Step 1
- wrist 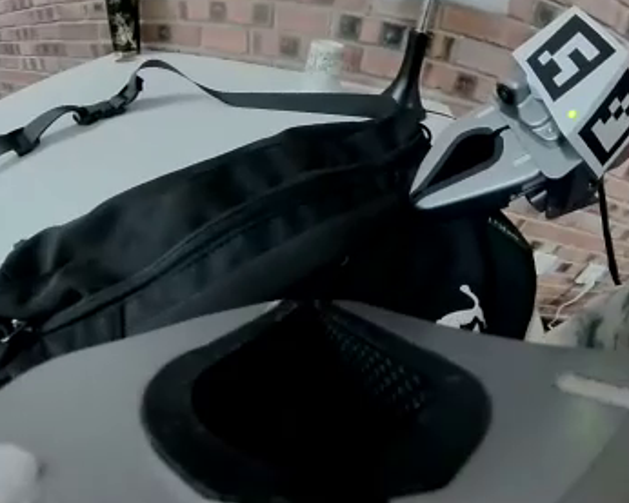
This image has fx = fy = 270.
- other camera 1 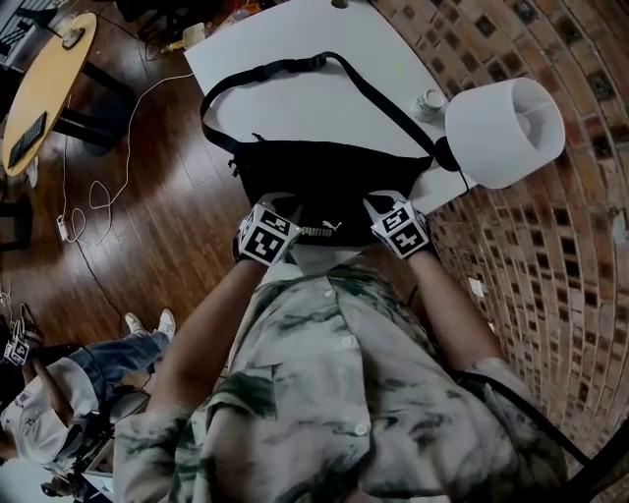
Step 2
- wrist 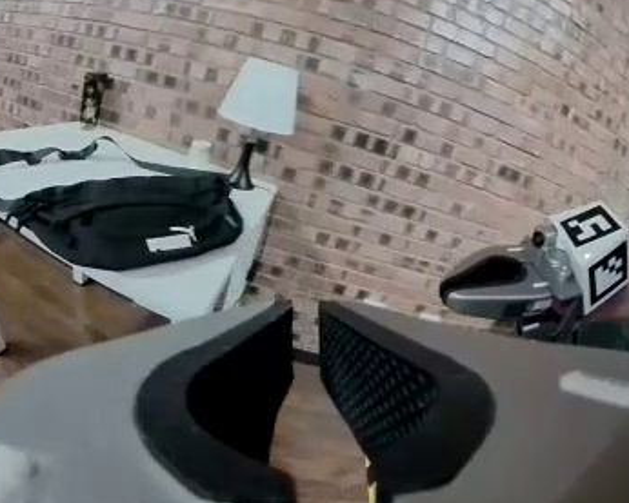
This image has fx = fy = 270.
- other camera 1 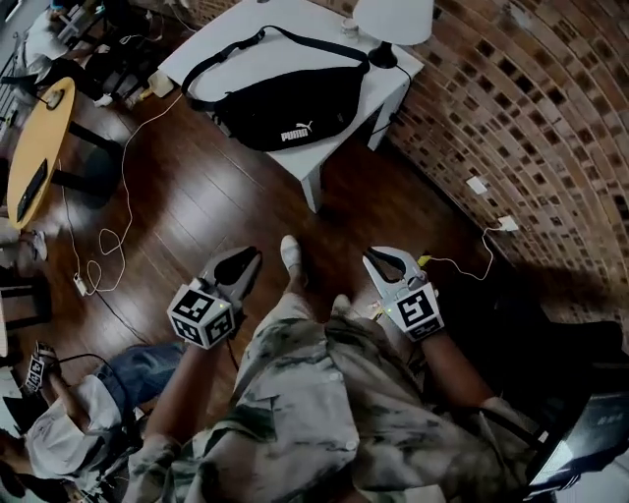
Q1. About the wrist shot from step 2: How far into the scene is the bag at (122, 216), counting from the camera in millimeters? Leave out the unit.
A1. 376

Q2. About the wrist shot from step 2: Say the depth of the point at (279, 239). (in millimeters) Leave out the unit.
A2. 981

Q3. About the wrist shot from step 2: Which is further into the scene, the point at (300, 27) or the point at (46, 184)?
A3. point at (300, 27)

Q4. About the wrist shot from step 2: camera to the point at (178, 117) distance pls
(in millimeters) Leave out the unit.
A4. 775

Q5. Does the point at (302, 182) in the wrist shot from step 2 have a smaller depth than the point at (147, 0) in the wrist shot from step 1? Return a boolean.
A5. False

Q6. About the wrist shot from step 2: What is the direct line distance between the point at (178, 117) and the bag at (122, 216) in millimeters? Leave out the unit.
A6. 581

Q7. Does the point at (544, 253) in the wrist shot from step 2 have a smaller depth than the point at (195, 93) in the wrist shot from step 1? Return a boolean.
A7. True

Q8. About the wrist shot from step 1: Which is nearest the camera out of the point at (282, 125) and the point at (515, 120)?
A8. point at (515, 120)

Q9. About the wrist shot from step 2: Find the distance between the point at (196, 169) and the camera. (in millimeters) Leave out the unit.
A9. 726

